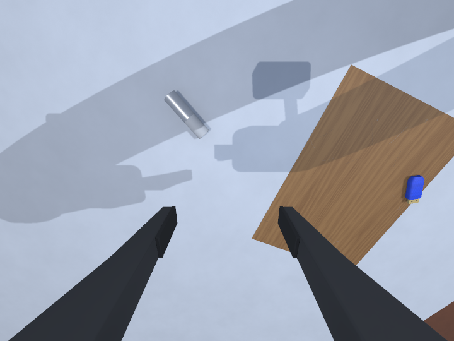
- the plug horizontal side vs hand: right
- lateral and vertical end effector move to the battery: 0.05 m left, then 0.07 m up
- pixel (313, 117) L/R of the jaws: right
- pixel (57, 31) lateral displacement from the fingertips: 0.20 m left
